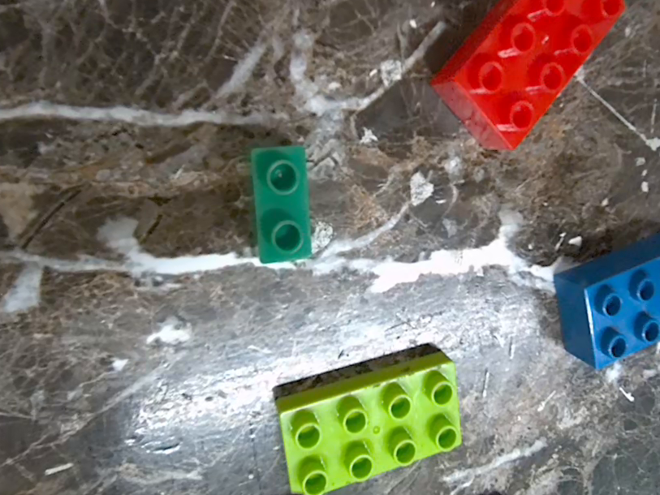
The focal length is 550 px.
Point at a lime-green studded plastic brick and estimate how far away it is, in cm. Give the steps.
Position in the image: (368, 423)
Edge pixels: (284, 450), (456, 388)
Size in pixels = √((456 - 284)² + (450 - 388)²) = 183 px
Actual size ≈ 6.2 cm
Depth = focal length × actual size / size in pixels = 550 × 6.2 / 183 = 18.6 cm
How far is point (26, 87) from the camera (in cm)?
15.0
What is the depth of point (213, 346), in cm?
17.6
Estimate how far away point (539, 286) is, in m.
0.22
